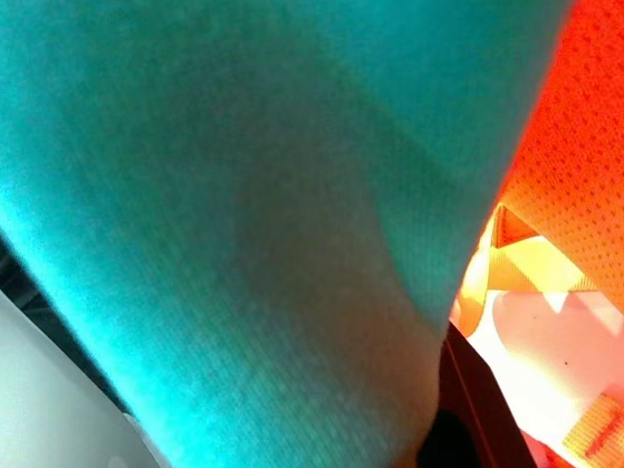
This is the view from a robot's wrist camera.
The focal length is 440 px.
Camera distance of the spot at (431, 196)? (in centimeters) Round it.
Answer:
Relative to the camera, the spot at (431, 196) sits at a depth of 6 centimetres.
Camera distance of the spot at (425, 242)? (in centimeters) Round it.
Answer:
Relative to the camera, the spot at (425, 242) sits at a depth of 6 centimetres.
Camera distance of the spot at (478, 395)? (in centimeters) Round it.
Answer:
Relative to the camera, the spot at (478, 395) sits at a depth of 7 centimetres.
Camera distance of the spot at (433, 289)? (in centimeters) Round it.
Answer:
Relative to the camera, the spot at (433, 289) sits at a depth of 6 centimetres.
